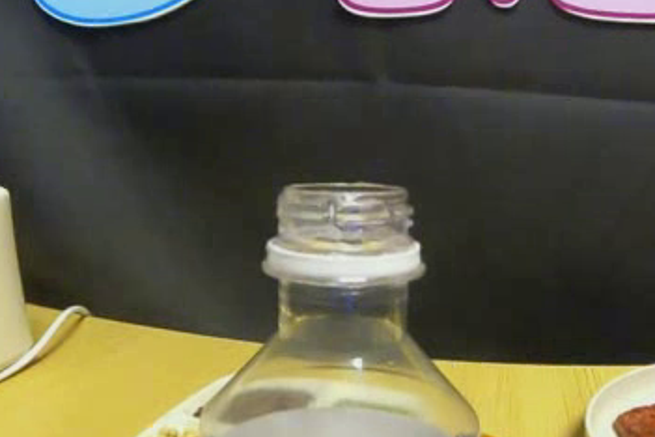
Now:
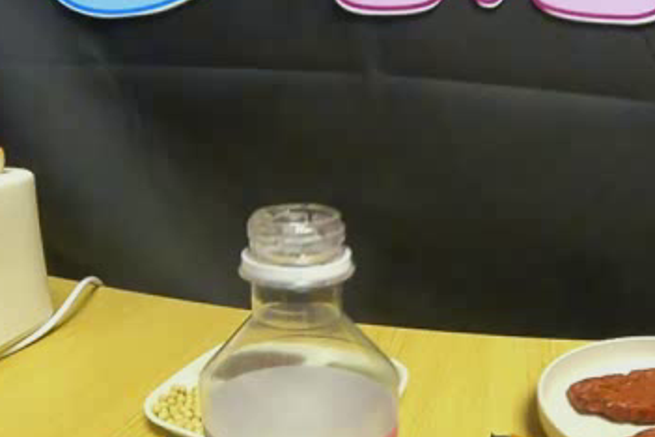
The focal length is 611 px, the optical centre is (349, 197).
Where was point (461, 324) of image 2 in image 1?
[482, 351]
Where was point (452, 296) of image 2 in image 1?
[471, 321]
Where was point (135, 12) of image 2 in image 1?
[125, 19]
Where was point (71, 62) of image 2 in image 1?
[58, 75]
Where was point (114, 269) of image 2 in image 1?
[102, 297]
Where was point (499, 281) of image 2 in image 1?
[522, 303]
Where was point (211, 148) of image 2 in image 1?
[206, 164]
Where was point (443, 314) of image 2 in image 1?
[461, 341]
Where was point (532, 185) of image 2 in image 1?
[556, 198]
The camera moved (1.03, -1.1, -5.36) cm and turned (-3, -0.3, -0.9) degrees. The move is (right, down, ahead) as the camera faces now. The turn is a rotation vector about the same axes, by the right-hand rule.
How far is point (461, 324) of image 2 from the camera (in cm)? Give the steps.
Match in image 1: (482, 351)
Lens distortion: too large to triangulate
Estimated depth ≈ 64.0 cm
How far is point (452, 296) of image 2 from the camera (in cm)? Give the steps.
Match in image 1: (471, 321)
Lens distortion: too large to triangulate
Estimated depth ≈ 63.6 cm
